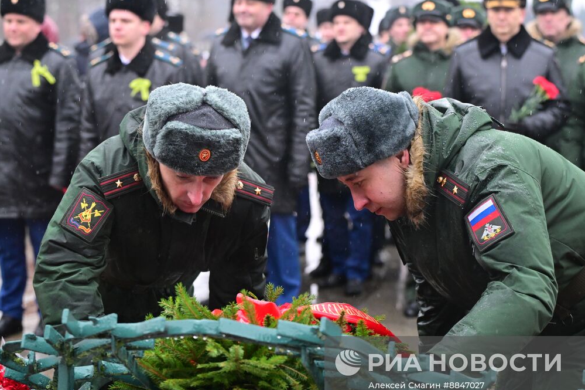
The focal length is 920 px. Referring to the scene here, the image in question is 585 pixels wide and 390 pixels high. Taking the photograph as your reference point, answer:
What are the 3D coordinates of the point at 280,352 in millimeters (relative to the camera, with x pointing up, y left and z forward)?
(-372, 27, 2177)

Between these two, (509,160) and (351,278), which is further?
(351,278)

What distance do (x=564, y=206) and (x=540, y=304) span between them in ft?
1.67

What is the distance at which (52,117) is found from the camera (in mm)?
6546

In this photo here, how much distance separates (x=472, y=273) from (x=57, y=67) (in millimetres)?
4484

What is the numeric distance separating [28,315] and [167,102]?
4.49 m

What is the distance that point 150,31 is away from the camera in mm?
7526

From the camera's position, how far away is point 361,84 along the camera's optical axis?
762 centimetres

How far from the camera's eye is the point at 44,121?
6516mm

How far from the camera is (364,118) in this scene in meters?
2.51

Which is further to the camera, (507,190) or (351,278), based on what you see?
(351,278)

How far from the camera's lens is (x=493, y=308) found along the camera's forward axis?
227 centimetres

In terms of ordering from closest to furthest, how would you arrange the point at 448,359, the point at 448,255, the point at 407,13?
the point at 448,359 → the point at 448,255 → the point at 407,13

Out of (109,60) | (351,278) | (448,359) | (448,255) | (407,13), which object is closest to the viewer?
(448,359)

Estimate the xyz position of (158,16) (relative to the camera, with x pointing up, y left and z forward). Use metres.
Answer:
(1.70, 1.27, 8.79)

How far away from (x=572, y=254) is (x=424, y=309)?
63cm

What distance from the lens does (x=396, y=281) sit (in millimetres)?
7824

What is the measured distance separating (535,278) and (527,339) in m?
0.16

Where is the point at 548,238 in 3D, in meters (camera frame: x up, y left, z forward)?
(-0.12, -0.71, 2.51)

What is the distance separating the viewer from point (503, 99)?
6179 millimetres

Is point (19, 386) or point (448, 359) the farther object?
point (19, 386)

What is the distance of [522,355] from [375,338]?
588mm

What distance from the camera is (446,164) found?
263 cm
